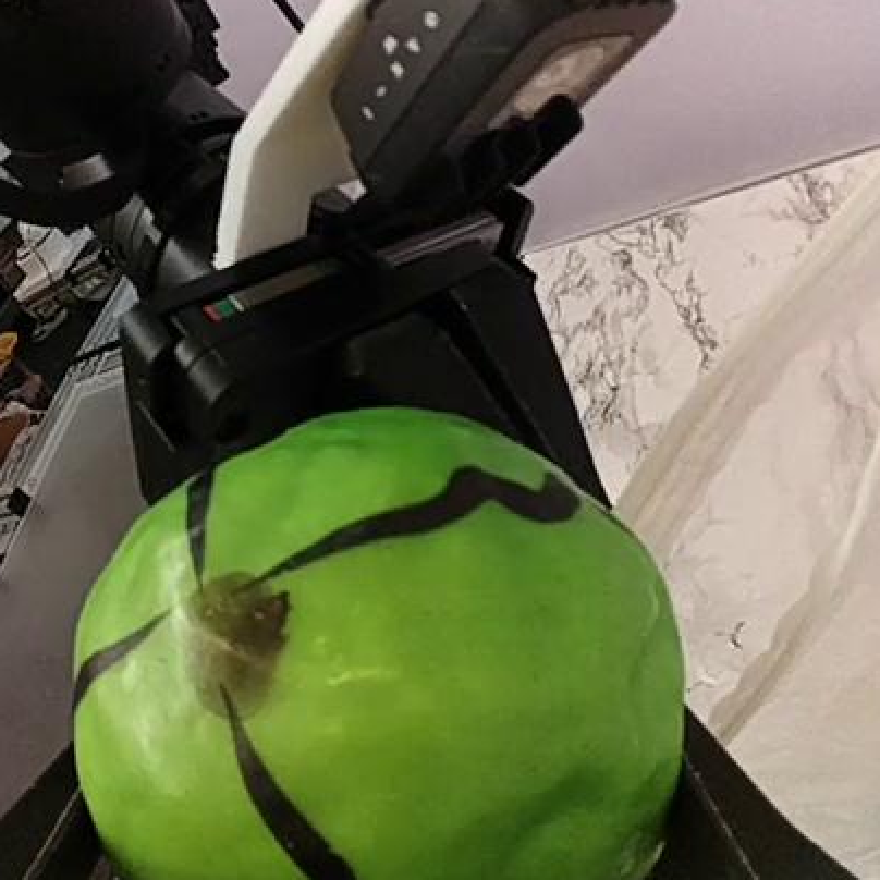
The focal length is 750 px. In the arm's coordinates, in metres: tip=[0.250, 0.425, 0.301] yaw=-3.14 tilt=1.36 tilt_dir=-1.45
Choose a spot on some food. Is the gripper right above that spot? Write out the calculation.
Food: at (380, 658)
Going straight down, the gripper lands at: (368, 749)
Gap right in the image: about 0.021 m
Gap up in the image: about -0.009 m (measured in the arm's xy plane; from this camera angle, the point appears above the landing spot)
Image right, in the arm's axes = (cos(yaw), sin(yaw)) = (cos(-3.14), sin(-3.14)) = (-1.000, -0.002)
Image up, in the arm's axes = (-sin(yaw), cos(yaw)) = (0.002, -1.000)
Move = gap right * image right + gap up * image up = 0.021 * (-1.000, -0.002) + (-0.009) * (0.002, -1.000) = (-0.021, 0.009) m
Goal = tip + move = (0.250, 0.425) + (-0.021, 0.009) = (0.229, 0.434) m
Distance to move = sqrt((-0.021)^2 + 0.009^2) = 0.023 m
Lined up (within 0.02 m)? 0.023 >= 0.02, so no
